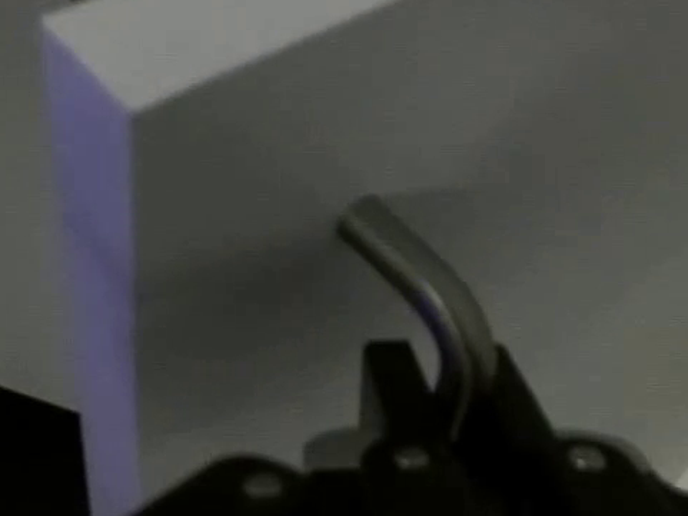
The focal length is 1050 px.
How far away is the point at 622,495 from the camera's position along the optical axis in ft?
0.402

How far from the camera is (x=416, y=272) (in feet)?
0.464

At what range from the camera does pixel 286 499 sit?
0.384ft

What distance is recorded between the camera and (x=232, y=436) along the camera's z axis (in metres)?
0.167

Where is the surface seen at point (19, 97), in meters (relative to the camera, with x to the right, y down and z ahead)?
(-0.209, -0.103, 0.661)

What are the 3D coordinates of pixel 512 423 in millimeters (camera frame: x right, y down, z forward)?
(22, 22, 143)

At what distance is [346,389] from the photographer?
0.593 feet

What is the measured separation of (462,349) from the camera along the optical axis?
14.3cm

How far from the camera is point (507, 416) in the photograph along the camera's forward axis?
14.4 cm

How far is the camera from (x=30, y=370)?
36.61 inches

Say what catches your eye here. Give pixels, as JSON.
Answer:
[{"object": "white cabinet door", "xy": [607, 122]}]
